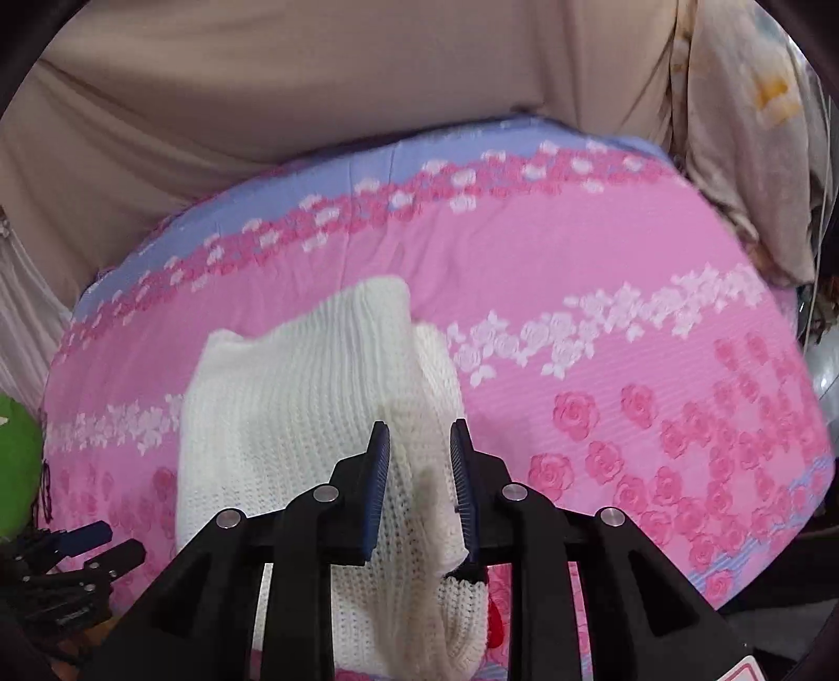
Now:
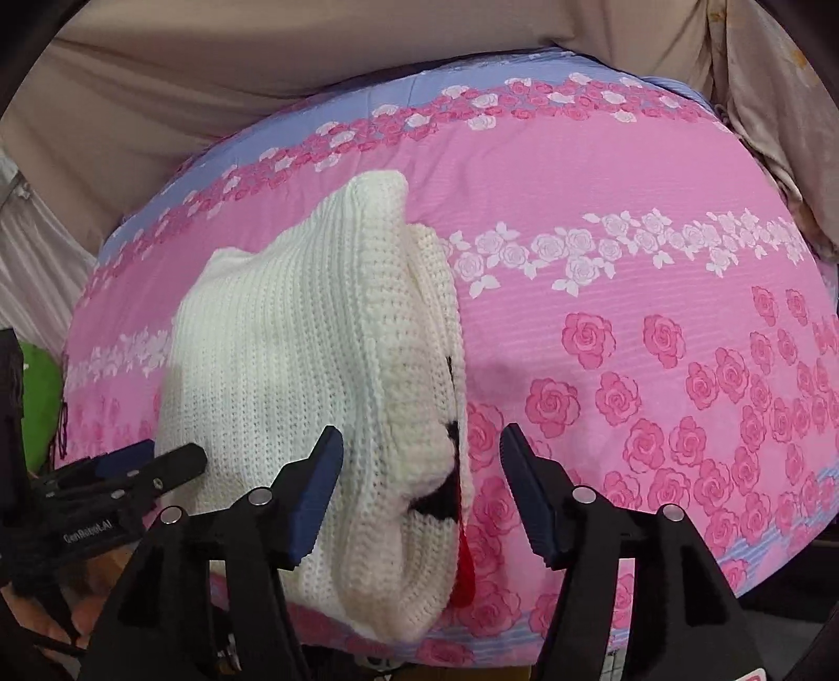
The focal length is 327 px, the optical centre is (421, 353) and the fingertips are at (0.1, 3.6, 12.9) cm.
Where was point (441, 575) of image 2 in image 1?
[477, 630]
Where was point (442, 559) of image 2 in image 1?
[476, 616]
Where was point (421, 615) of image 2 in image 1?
[466, 663]
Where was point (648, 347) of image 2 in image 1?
[626, 414]
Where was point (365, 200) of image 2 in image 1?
[378, 312]
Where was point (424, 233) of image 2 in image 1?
[428, 332]
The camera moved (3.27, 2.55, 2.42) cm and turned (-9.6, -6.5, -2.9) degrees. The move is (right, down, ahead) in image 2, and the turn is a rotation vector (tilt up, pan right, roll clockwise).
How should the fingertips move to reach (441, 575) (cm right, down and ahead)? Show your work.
Same point in image 1: (477, 630)
Lens distortion: too large to triangulate
Depth ≈ 12.4 cm
Right of the camera ≈ 0.9 cm
Down from the camera ≈ 10.2 cm
Offset = (right, down, depth) - fingertips = (0.9, 10.2, 12.4) - (0.1, 3.6, 12.9) = (0.8, 6.6, -0.5) cm
Between the fingers? no
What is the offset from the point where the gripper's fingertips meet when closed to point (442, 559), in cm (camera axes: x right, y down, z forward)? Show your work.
Same point in image 1: (476, 616)
Lens distortion: too large to triangulate
Depth ≈ 12.6 cm
Right of the camera ≈ 0.9 cm
Down from the camera ≈ 9.3 cm
Offset = (right, down, depth) - fingertips = (0.9, 9.3, 12.6) - (0.1, 3.6, 12.9) = (0.8, 5.7, -0.3) cm
Between the fingers? no
